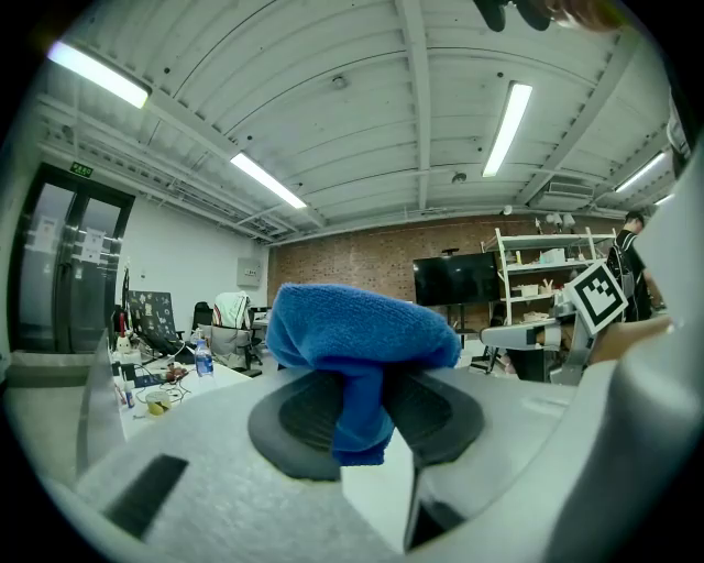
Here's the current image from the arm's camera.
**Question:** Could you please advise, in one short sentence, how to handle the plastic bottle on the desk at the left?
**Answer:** Grip it gently around the middle and keep it upright so it doesn't get crushed or tip over.

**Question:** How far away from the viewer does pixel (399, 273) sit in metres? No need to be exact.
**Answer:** 2.9

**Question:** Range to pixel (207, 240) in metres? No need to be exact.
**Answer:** 2.5

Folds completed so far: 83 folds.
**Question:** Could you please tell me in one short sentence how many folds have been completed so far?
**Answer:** So far, 83 folds have been completed.

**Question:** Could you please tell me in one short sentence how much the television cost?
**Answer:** I'm sorry, but the photo doesn't show what the television cost, so I can't tell.

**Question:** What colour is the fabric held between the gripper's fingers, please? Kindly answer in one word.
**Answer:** Blue

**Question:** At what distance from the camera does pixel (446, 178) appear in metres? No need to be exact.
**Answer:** 2.2

